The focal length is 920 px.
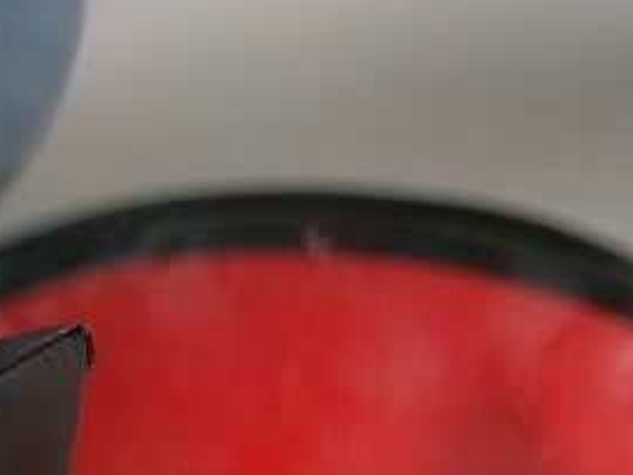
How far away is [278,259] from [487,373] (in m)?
0.045

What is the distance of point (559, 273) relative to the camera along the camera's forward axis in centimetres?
17.4

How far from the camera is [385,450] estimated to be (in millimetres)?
150

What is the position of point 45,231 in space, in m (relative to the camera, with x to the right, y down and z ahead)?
(-0.051, -0.001, 0.175)

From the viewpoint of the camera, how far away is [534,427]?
154 mm

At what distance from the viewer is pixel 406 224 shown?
0.180 meters

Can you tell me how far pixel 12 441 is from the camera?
77 mm

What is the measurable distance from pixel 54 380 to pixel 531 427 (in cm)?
9.0

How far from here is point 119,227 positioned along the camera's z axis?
0.178 meters

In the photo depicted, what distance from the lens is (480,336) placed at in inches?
6.55

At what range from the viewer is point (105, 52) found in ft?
0.814

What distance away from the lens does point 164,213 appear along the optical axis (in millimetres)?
181

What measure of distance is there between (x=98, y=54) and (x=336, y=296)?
0.114 metres

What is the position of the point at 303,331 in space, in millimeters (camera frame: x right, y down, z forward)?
(-2, 17, 168)

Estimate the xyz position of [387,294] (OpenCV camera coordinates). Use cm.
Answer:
(1.3, 1.1, 17.2)
